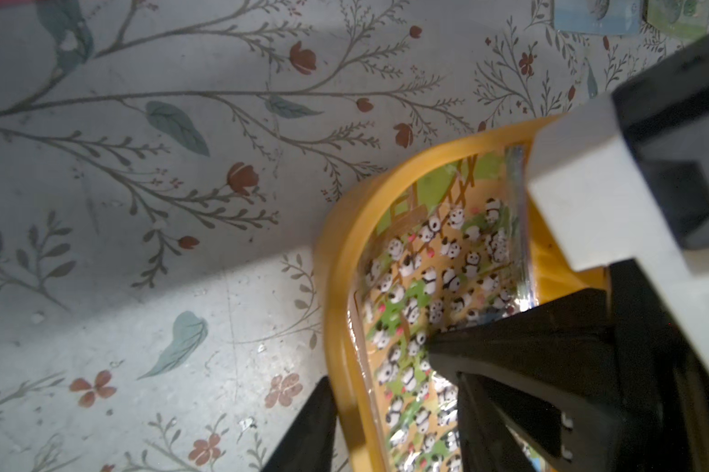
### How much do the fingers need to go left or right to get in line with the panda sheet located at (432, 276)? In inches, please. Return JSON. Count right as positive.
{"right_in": 0.7}

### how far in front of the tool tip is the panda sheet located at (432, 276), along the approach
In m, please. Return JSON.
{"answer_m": 0.053}

